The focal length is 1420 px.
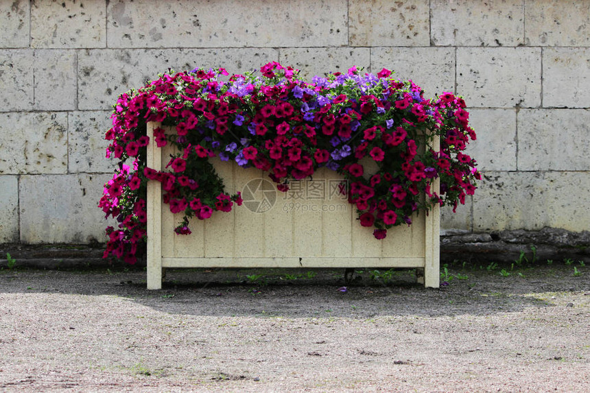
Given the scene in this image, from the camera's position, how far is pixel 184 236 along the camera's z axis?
9.46m

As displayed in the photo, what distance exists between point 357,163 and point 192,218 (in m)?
1.16

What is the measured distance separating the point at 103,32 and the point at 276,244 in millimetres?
3491

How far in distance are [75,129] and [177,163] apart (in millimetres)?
3194

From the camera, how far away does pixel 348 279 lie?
34.3 feet

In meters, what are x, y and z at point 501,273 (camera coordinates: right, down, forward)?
(1.66, 0.62, 11.41)

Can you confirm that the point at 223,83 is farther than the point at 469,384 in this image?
Yes

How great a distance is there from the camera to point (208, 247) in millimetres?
9461

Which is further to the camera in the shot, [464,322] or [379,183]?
[379,183]

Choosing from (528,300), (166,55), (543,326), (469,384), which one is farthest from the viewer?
(166,55)

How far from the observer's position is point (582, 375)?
5.55m

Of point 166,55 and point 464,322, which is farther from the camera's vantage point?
point 166,55

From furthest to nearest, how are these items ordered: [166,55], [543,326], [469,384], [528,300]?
[166,55] > [528,300] > [543,326] > [469,384]

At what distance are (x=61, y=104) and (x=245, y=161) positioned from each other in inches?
142

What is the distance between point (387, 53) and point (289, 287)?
9.83ft

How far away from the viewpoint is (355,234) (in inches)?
375

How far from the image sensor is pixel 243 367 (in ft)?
18.9

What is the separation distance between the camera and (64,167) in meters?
12.2

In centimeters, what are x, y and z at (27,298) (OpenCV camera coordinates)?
(-168, 64, 891)

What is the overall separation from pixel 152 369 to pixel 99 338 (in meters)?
1.08

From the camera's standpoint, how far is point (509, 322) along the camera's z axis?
303 inches

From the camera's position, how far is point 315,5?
12148 millimetres

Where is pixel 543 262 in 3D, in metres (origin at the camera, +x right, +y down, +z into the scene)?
(2.15, 0.57, 12.27)
